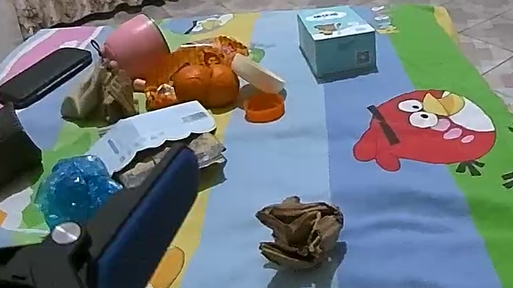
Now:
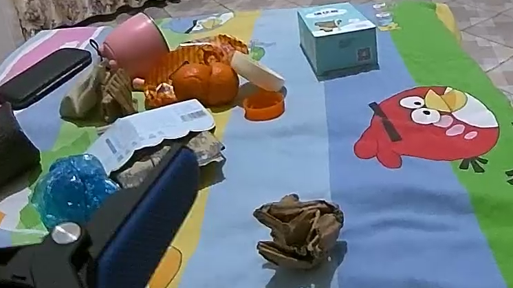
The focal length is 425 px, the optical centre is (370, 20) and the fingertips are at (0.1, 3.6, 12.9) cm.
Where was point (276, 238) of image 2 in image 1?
[277, 239]
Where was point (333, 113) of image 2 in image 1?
[333, 116]
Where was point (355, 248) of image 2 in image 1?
[355, 249]
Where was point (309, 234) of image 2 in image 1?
[310, 235]
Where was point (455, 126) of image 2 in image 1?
[452, 129]
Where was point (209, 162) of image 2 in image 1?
[210, 163]
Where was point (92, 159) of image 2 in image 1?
[95, 160]
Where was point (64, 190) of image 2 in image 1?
[68, 190]
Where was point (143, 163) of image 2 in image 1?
[145, 164]
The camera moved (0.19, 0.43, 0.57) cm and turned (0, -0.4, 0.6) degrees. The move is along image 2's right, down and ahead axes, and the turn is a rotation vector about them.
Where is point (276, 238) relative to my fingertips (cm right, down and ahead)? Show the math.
Match in image 1: (277, 239)
Lens distortion: too large to triangulate
Depth ≈ 21.9 cm
Right of the camera ≈ -5.5 cm
Down from the camera ≈ 12.7 cm
From the fingertips = (right, down, depth) - fingertips = (-5.5, 12.7, 21.9) - (0.1, 3.6, 12.9) = (-5.6, 9.1, 9.0) cm
Between the fingers? no
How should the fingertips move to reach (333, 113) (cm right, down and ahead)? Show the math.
Match in image 1: (333, 116)
Lens distortion: small
Corrected for the turn = (333, 116) rotated by (0, 0.4, -0.6) degrees = (337, 116)
Parallax in x = 337 - 333 = 4 px, too small to triangulate
Depth ≈ 38.9 cm
Right of the camera ≈ -3.5 cm
Down from the camera ≈ 8.7 cm
From the fingertips = (right, down, depth) - fingertips = (-3.5, 8.7, 38.9) - (0.1, 3.6, 12.9) = (-3.6, 5.1, 26.0) cm
Between the fingers? no
